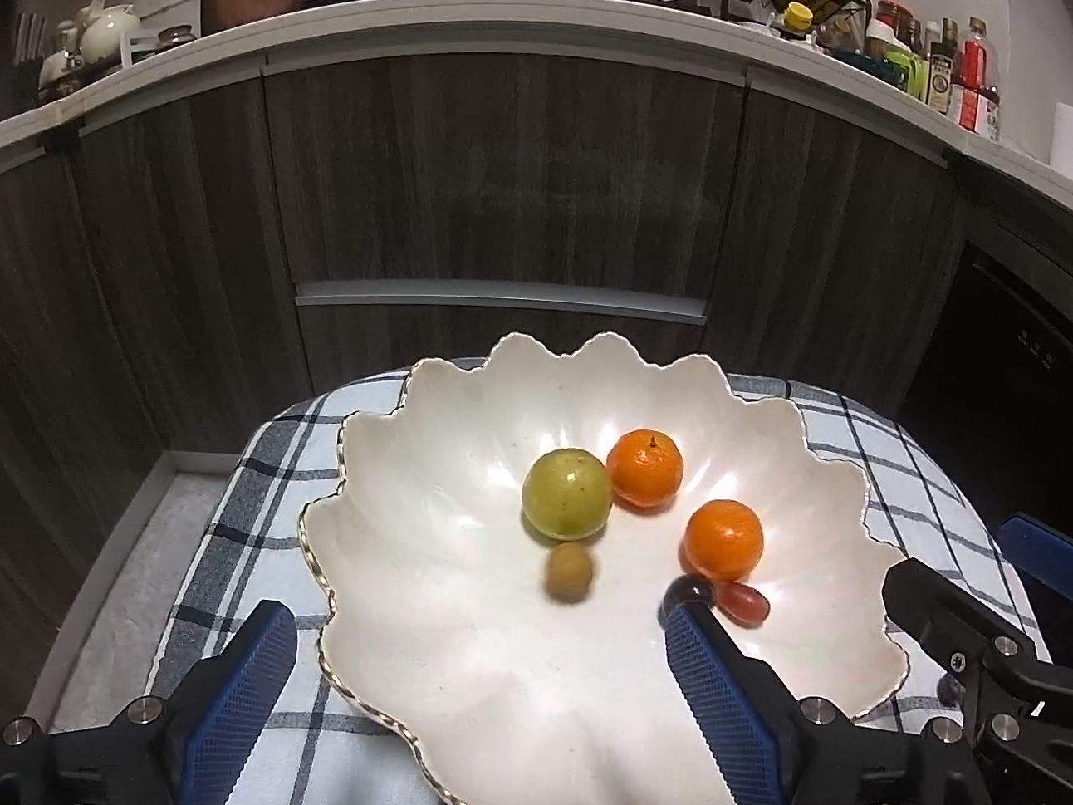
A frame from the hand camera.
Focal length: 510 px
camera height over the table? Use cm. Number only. 22.4
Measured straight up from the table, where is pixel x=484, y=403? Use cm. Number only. 3.6
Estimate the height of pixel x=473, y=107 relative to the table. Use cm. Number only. 17.3
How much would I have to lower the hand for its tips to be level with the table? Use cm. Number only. 10.7
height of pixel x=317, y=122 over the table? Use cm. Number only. 16.5
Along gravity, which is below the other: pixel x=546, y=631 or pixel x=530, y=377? pixel x=546, y=631
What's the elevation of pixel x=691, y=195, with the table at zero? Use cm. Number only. 8.7
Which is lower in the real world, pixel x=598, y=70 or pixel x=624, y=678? pixel x=624, y=678
